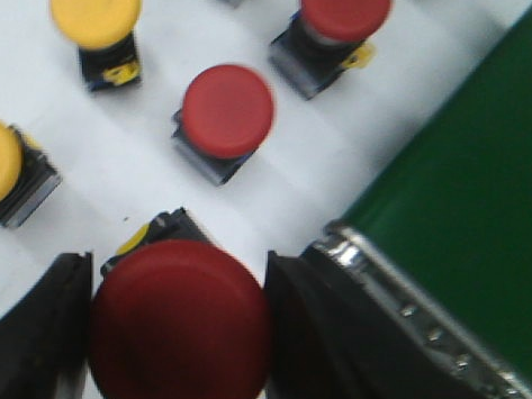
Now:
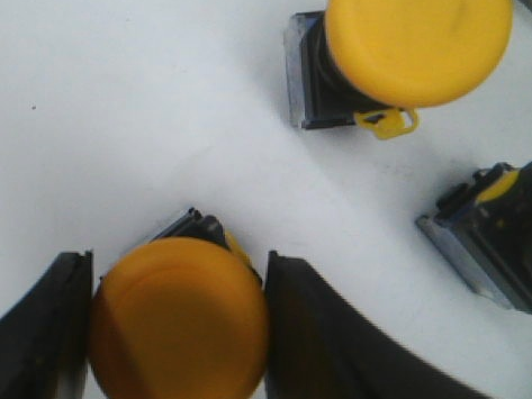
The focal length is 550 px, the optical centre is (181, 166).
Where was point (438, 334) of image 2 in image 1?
[198, 213]
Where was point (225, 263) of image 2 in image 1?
[1, 133]
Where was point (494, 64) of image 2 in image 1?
[133, 21]
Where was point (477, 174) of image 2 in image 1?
hidden
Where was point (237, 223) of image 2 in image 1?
[62, 160]
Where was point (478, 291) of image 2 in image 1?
[215, 180]
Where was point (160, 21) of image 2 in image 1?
[1, 42]
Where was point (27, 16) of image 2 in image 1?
out of view
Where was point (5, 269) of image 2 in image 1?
out of view
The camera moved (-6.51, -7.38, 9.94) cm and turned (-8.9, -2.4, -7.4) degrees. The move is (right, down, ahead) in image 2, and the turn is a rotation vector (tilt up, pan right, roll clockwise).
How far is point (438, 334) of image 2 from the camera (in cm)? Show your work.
In image 1: (198, 213)
Lens distortion: small
Without the rotation = (198, 213) rotated by (8.9, 2.4, 7.4) degrees = (220, 131)
Shift in x = 220 - 438 = -218 px
Pixels from centre = 220 - 181 = 39 px
Depth = (focal length * move right - pixels from centre * move ahead) / shift = (550 * (-6.51) - 39 * 9.94) / (-218) = (-3580.5 - 387.66) / (-218) = -3968.16 / (-218) = 18.2 cm
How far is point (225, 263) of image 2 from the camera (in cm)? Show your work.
In image 1: (1, 133)
Lens distortion: small
Without the rotation = (1, 133) rotated by (8.9, 2.4, 7.4) degrees = (33, 25)
Shift in y = 25 - 263 = -238 px
Pixels from centre = 25 - 166 = -141 px
Depth = (focal length * move down - pixels from centre * move ahead) / shift = (550 * (-7.38) - (-141) * 9.94) / (-238) = (-4059 - (-1401.54)) / (-238) = -2657.46 / (-238) = 11.2 cm
